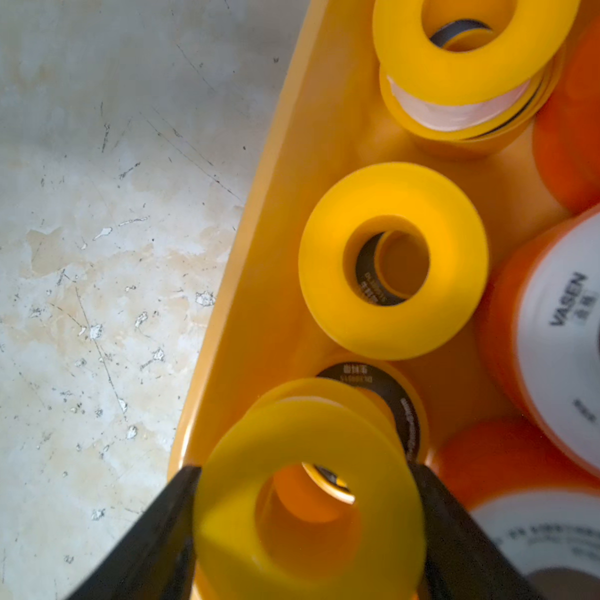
4 inches: is the yellow spool at pixel x=391, y=196 wider than that?
Answer:
no
